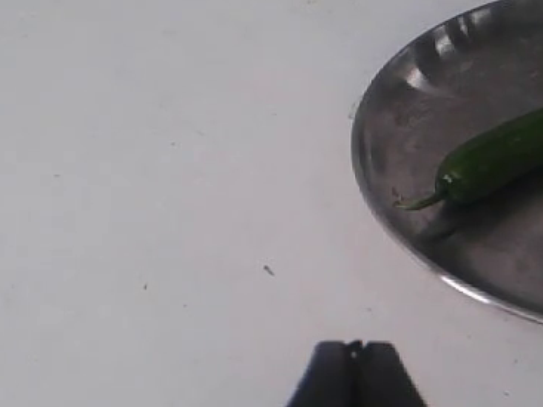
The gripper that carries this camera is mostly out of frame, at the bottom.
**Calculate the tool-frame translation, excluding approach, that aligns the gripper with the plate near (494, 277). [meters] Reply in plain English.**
To center the plate near (494, 277) on the tool axis, the gripper moves 0.060 meters right and 0.065 meters down.

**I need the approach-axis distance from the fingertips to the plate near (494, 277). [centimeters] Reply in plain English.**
The forward offset of the plate near (494, 277) from the gripper's fingertips along the gripper's pointing direction is 17.3 centimeters.

